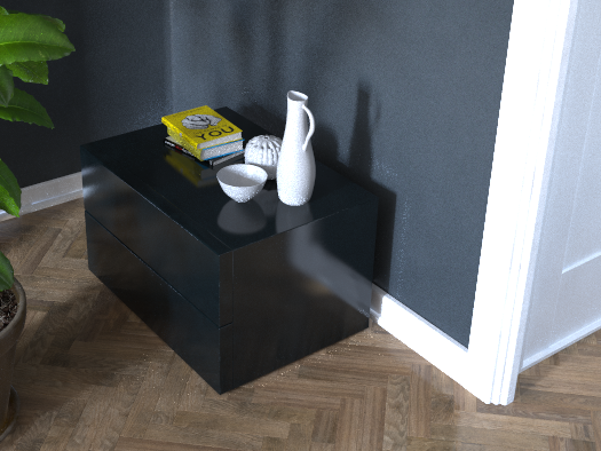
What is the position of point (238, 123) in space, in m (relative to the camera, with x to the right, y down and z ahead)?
(-0.17, -0.28, 2.76)

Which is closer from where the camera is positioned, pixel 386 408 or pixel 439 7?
pixel 439 7

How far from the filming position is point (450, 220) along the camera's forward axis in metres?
2.35

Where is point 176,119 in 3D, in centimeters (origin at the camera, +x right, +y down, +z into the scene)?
(-32, -28, 262)

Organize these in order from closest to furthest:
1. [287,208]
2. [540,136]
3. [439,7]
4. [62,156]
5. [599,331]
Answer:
[540,136] → [439,7] → [287,208] → [599,331] → [62,156]

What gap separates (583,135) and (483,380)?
0.61m

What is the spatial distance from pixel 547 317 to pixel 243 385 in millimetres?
757

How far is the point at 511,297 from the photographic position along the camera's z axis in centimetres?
223

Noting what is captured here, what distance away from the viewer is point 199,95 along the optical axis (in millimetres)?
3109

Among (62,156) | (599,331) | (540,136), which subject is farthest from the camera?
(62,156)

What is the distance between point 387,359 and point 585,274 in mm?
535

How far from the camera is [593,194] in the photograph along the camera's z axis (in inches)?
94.8

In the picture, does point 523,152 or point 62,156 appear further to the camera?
point 62,156

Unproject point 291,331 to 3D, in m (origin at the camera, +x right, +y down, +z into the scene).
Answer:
(-0.02, 0.25, 2.43)

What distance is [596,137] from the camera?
7.59 feet

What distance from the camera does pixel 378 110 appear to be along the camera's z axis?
96.2 inches

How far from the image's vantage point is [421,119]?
7.64 feet

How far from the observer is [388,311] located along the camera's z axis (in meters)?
2.61

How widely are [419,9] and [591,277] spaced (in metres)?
0.83

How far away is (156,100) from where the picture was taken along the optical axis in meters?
3.21

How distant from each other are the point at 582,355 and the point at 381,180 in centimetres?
67

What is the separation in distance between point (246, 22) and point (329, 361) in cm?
96

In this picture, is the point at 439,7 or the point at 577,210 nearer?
the point at 439,7
